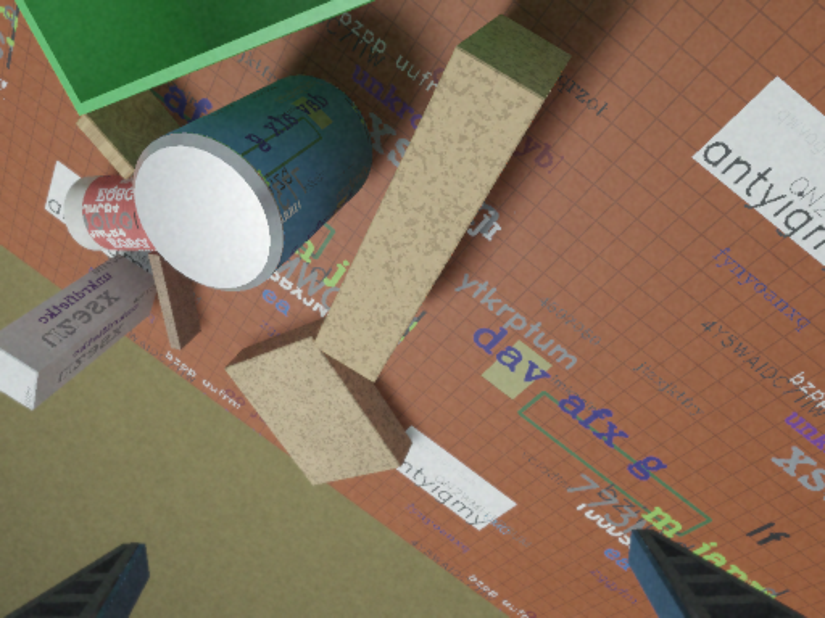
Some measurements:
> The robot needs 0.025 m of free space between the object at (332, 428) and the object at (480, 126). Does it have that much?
yes
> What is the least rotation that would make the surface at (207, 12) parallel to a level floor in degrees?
0 deg
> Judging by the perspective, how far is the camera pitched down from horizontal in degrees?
52 deg
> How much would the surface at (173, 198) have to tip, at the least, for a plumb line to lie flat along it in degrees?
90 deg
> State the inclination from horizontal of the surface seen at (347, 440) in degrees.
0 deg
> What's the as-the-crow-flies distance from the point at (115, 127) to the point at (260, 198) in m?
0.144 m
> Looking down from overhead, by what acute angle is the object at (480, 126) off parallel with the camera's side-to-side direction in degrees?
65 deg
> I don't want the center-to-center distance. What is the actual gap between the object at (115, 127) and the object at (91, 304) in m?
0.108 m
